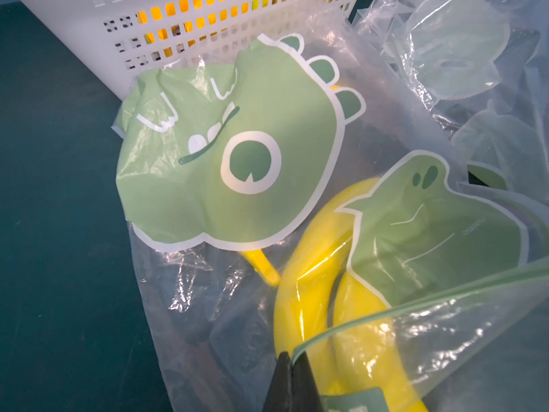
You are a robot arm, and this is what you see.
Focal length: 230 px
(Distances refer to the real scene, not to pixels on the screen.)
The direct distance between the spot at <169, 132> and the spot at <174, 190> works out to 4.4 centimetres.
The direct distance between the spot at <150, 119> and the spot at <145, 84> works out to 3.0 centimetres.
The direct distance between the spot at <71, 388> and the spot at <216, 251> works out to 10.5 centimetres.
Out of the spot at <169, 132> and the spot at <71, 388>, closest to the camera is the spot at <71, 388>.
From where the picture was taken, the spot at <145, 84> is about 19.5 centimetres away.
